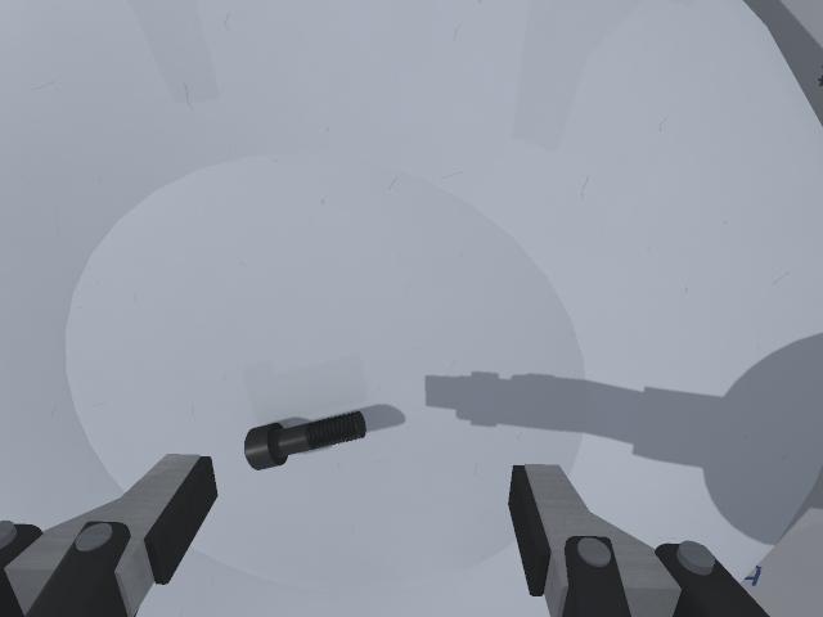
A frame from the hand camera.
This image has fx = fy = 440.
### How far is the plate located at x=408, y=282 from the fingertips, broken down into sideways, up-down and forward-back? [metres] No need to be exact. Leave out the unit. Use signs: + is right and up and forward.
+0.01, +0.03, +0.04

### How far is pixel x=813, y=34 from the fingertips, broken down into sideways, up-down and forward-back? [metres] No need to be exact. Leave out the unit. Count right and up and forward as positive.
+0.09, +0.08, +0.04

### How far is pixel x=9, y=252 from the fingertips, broken down into sideways, up-down and forward-back? [metres] No need to be exact. Leave out the unit. Positive means right and up and forward.
-0.09, +0.04, +0.04

### How far is pixel x=378, y=315 from the fingertips, broken down into sideways, up-down and forward-back? [metres] No need to be exact. Leave out the unit. Use signs: + is right and up and forward.
+0.00, +0.02, +0.04

### How much more must the gripper move forward for its fingers to be level with the bolt? [metres] No need to be exact. Leave out the unit.
0.03

### Is the gripper to the left of the bolt in the image? (yes/no)
no

